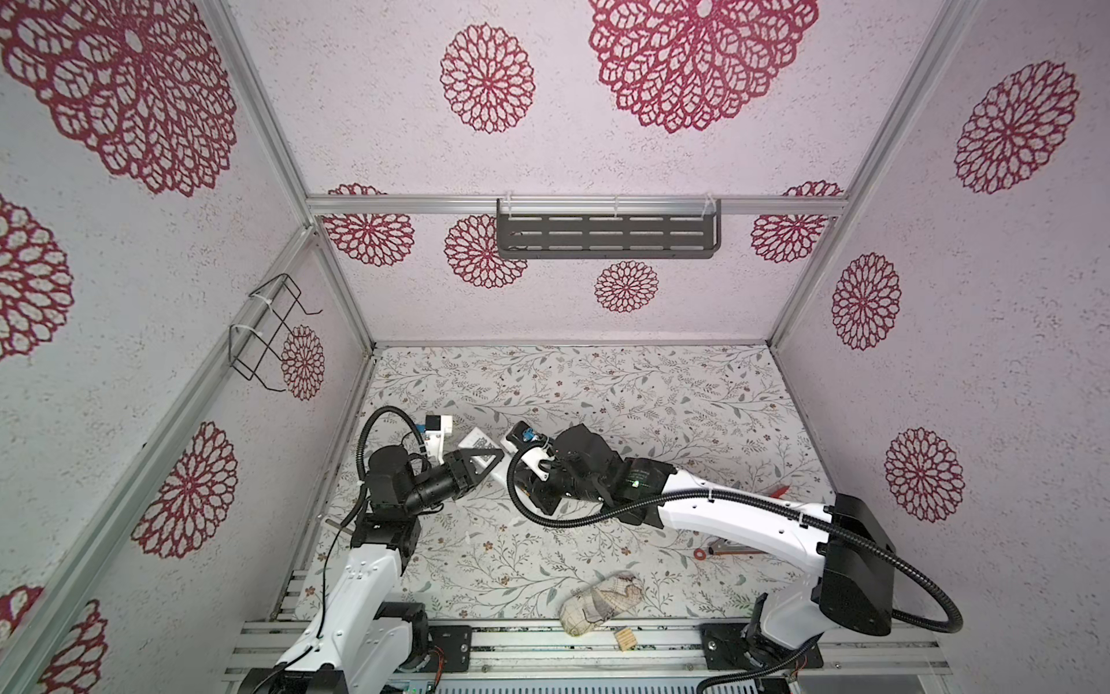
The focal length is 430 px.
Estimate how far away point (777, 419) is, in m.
1.071
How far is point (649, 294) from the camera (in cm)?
117.2
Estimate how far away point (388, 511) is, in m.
0.633
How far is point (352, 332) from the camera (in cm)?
120.9
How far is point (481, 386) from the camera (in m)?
1.138
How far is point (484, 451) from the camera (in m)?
0.743
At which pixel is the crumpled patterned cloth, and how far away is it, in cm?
(610, 596), 77.7 cm
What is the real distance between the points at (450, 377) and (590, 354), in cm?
39.3
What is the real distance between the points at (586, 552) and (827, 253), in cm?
89.2
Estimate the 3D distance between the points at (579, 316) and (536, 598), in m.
0.737
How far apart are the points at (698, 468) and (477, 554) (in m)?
0.521
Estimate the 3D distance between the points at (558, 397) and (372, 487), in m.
0.590
